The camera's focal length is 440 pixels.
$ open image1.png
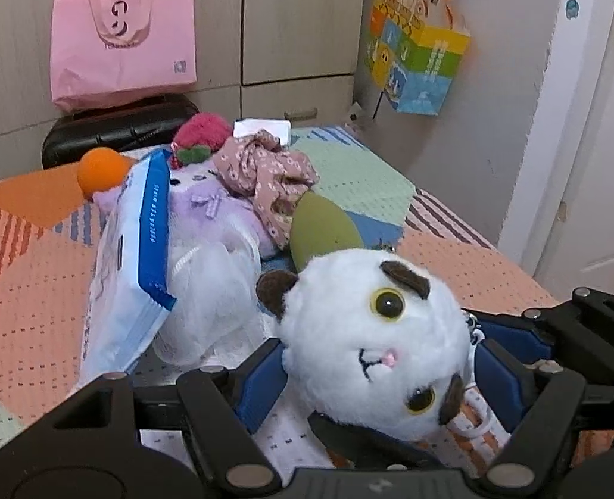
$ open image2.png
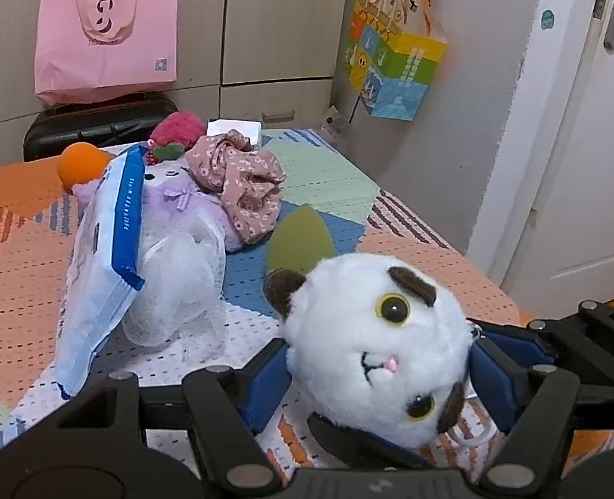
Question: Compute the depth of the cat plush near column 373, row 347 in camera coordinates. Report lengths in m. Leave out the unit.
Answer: 0.132

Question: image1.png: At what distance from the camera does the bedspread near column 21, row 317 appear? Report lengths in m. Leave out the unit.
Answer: 0.226

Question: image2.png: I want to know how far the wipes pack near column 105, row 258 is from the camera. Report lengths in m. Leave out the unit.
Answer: 0.168

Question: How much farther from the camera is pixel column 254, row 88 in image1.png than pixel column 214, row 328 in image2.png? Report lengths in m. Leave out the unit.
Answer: 0.890

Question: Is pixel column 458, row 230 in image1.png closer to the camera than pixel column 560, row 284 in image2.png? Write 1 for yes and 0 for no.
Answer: 1

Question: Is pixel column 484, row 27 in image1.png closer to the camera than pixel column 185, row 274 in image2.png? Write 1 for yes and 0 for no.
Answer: 0

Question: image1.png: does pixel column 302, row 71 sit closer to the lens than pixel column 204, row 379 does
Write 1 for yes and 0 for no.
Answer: 0

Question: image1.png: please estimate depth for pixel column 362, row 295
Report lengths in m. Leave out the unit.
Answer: 0.140

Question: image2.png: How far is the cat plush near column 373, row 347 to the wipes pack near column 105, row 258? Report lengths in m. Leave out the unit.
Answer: 0.112

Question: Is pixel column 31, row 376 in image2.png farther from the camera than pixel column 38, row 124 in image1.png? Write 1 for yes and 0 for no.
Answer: 0

